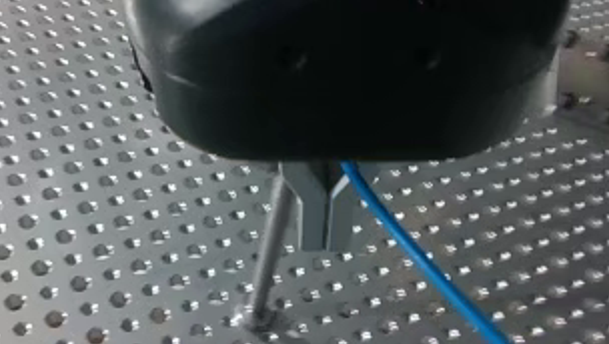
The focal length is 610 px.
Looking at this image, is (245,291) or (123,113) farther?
(123,113)

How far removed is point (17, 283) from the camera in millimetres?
270

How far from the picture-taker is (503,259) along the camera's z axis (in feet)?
1.10

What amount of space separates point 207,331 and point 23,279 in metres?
0.09

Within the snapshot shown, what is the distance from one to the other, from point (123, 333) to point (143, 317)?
0.01 meters

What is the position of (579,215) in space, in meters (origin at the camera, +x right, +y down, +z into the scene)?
(0.162, 0.026, 0.366)

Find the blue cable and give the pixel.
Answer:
(407,239)

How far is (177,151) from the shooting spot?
1.126 feet

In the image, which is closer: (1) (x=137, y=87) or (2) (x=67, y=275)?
(2) (x=67, y=275)

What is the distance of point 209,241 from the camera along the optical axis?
0.30 meters

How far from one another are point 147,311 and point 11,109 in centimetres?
15.1

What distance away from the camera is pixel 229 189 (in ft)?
1.08

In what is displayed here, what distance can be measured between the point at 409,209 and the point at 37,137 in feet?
0.69

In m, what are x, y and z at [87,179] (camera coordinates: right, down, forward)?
(-0.115, 0.004, 0.317)

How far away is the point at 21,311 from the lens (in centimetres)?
26.2

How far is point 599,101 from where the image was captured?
17.41 inches

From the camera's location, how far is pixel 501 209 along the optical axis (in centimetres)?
35.8

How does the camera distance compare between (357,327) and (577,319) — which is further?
(577,319)
